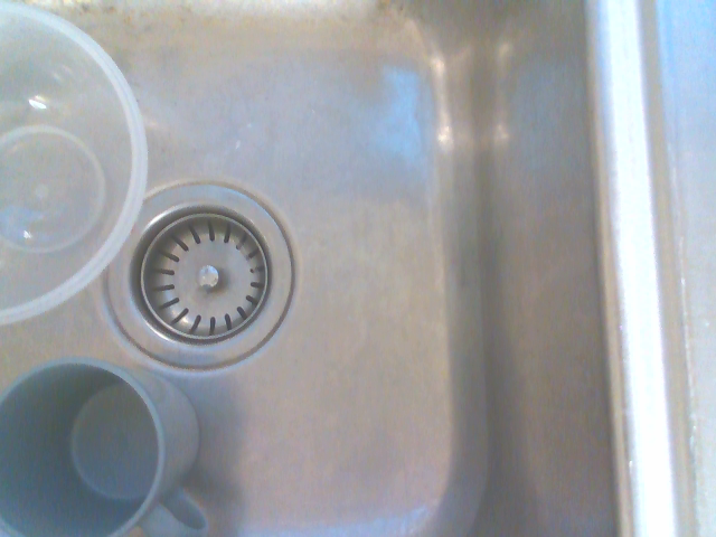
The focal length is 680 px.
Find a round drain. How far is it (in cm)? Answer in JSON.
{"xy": [205, 265], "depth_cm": 40.9}
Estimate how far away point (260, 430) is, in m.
0.398
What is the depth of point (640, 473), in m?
0.203
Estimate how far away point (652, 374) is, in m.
0.203
